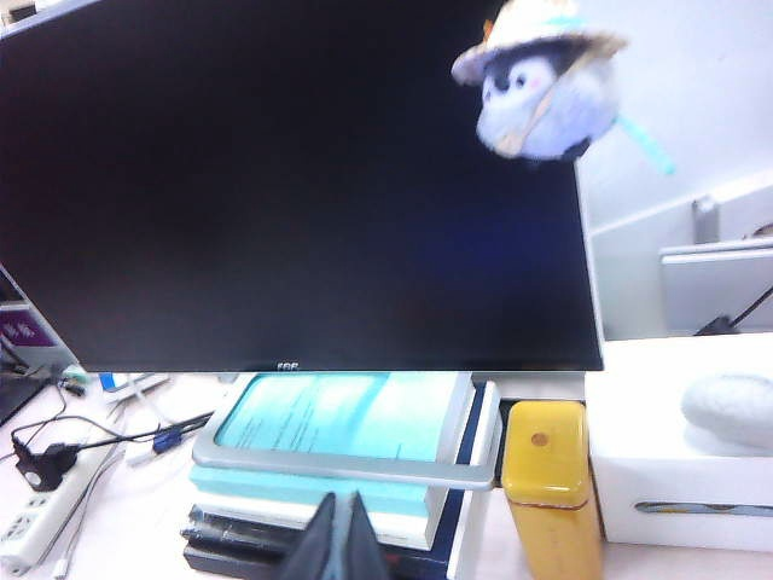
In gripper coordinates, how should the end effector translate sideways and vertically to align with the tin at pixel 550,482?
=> Move the gripper 11.5 centimetres right and 23.9 centimetres down.
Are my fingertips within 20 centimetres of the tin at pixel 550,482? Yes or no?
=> no
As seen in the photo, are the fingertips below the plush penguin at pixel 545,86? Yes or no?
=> Yes.
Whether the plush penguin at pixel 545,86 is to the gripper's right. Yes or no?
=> yes
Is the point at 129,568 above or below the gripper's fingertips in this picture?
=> In the picture, the point at 129,568 is below the gripper's fingertips.
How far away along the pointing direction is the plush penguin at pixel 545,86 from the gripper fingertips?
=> 17.5 centimetres along the approach axis.
